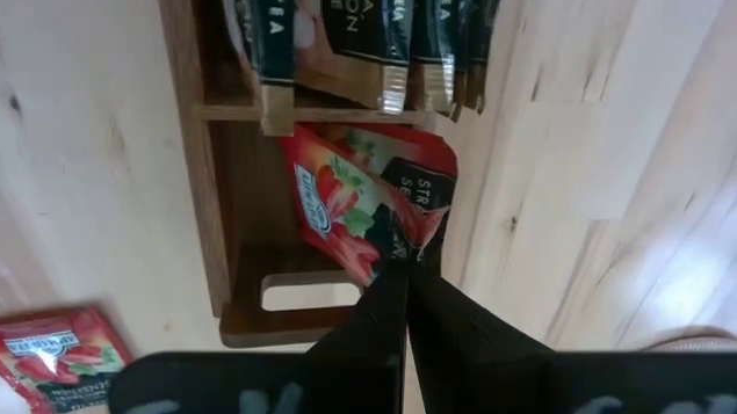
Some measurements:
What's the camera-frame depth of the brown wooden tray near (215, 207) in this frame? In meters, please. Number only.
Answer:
0.124
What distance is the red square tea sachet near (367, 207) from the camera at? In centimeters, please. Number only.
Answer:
11.2
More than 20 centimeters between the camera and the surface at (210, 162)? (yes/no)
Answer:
no
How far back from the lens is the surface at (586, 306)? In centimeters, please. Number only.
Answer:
26.5
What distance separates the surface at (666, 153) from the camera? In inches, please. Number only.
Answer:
8.2
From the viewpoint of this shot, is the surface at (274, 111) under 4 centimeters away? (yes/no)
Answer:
no
